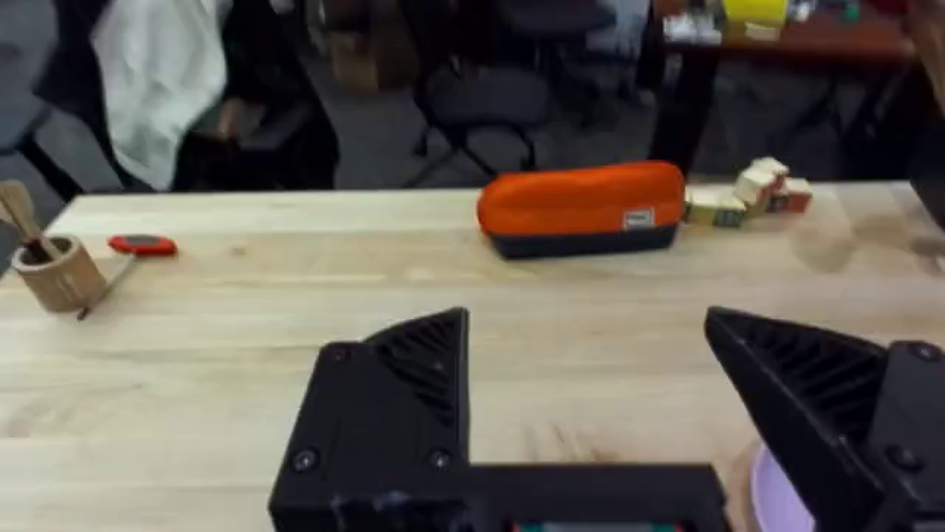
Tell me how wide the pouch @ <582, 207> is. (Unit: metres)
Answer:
0.090 metres.
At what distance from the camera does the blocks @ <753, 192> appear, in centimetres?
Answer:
60.2 centimetres.
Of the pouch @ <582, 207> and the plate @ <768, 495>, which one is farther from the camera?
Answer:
The pouch.
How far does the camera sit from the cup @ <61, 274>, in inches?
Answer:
19.4 inches.
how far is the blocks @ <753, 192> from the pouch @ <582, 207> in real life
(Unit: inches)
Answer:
7.8 inches.
